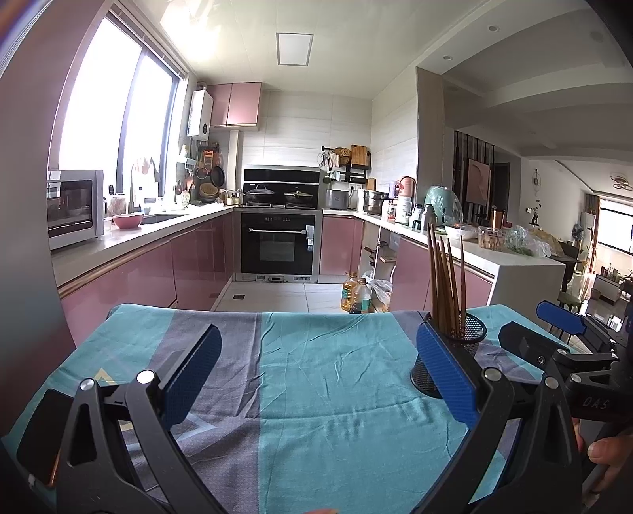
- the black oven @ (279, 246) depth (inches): 93
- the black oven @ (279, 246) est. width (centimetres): 80
